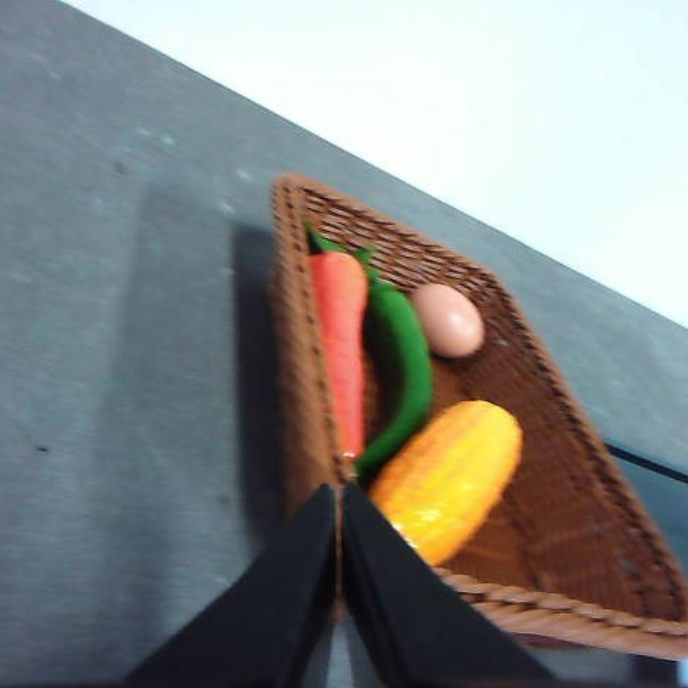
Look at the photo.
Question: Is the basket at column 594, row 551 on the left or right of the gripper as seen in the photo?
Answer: Right.

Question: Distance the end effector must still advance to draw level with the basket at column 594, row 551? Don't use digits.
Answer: Six inches.

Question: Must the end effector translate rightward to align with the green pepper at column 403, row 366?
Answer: Yes.

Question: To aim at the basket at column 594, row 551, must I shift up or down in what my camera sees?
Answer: Down.

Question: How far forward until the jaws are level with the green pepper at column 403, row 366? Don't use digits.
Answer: Nine inches.

